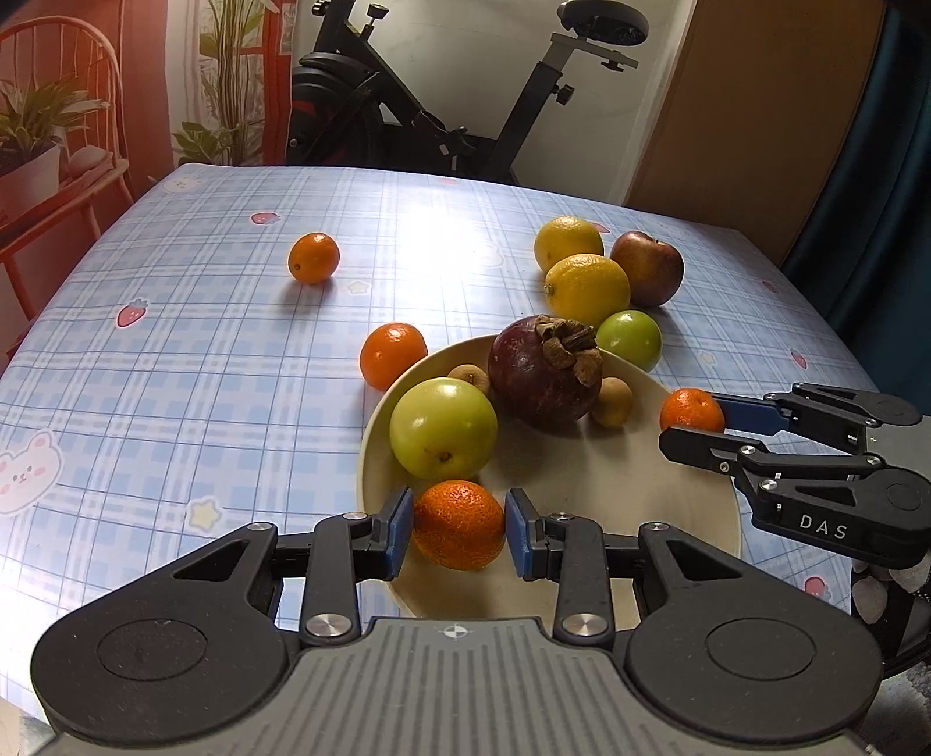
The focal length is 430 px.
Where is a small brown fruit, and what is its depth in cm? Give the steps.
Position in the image: (612, 407)
Edges: (604, 427), (622, 380)
Size in the image = √((622 - 604)² + (427 - 380)²) = 50 px
Real size ≈ 2.8 cm
Distance from the camera = focal length · real size / size in the image = 430 · 2.8 / 50 = 24.1 cm
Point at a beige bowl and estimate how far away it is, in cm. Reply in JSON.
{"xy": [615, 478], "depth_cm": 22.2}
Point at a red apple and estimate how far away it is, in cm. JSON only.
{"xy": [654, 266], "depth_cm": 31.0}
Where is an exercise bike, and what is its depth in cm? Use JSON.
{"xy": [341, 85], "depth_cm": 89.2}
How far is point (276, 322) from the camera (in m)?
0.262
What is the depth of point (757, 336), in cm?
36.4
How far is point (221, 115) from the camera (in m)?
0.704
